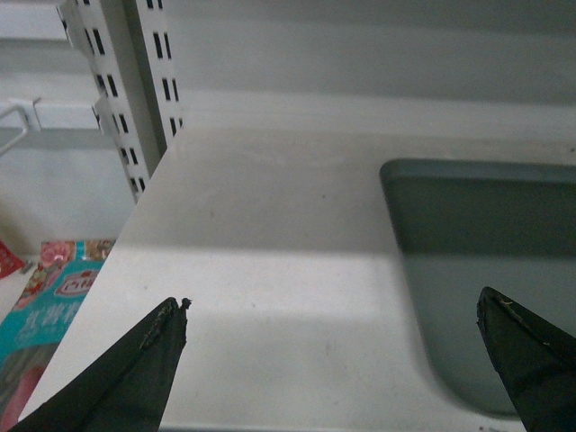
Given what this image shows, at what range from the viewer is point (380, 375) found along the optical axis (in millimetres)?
223

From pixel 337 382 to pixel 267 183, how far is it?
0.213 m

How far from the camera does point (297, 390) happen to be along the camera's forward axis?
216 mm

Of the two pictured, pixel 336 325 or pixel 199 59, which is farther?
pixel 199 59

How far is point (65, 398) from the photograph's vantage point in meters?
0.065

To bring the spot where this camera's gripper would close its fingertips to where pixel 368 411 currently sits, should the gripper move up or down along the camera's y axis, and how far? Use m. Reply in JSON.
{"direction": "down", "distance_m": 0.086}

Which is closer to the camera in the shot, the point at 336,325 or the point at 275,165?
the point at 336,325

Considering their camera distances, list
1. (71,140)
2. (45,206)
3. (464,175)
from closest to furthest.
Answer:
1. (464,175)
2. (71,140)
3. (45,206)

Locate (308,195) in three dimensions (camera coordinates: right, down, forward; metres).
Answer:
(0.013, -0.027, 0.359)

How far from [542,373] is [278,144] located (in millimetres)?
382

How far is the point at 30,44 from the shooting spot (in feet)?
1.261

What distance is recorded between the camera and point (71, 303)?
48.5 centimetres

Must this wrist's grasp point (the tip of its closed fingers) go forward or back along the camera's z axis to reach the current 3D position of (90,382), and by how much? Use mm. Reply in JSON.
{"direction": "back", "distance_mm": 32}

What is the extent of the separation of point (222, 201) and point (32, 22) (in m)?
0.259

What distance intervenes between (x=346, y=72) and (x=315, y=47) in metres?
0.044

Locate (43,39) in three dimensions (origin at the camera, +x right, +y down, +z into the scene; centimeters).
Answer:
(-25.5, -18.7, 36.9)

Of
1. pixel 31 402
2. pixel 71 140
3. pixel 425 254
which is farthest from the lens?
pixel 71 140

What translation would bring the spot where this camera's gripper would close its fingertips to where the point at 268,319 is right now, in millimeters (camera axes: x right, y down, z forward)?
(-27, 45, 151)

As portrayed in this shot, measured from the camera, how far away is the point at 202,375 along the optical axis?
0.724ft

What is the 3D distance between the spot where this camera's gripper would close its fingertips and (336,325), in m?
0.158

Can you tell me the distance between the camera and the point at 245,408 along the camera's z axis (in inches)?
8.16

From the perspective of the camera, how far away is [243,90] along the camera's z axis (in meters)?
0.426

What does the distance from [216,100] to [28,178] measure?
0.297 meters

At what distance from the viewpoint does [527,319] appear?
0.272 feet

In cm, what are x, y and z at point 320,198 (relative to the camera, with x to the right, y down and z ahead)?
(2.5, -2.4, 35.7)

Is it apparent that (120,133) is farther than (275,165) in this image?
Yes

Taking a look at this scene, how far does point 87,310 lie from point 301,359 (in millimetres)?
153
